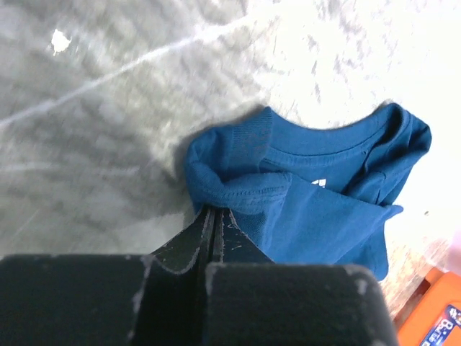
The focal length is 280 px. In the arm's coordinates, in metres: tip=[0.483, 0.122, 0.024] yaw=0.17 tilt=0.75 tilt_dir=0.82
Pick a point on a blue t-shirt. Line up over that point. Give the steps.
Blue t-shirt: at (311, 194)
Spot straight below the gripper: (209, 201)
Gap right in the picture ≈ 0.077 m
Gap up in the picture ≈ -0.016 m (measured in the arm's xy plane; from this camera angle, the point appears above the landing spot)
Picture right, in the arm's axes = (cos(yaw), sin(yaw)) = (cos(0.17), sin(0.17)) = (0.986, 0.169)
Picture up, in the arm's axes = (-sin(yaw), cos(yaw)) = (-0.169, 0.986)
Move = gap right × picture right + gap up × picture up = 0.077 × (0.986, 0.169) + (-0.016) × (-0.169, 0.986) = (0.079, -0.003) m
Target = tip + move = (0.483, 0.122) + (0.079, -0.003) = (0.562, 0.119) m
Length of the move = √(0.079² + (-0.003)²) = 0.079 m
Lined up to begin with (within 0.02 m)? 0.079 ≥ 0.02, so no
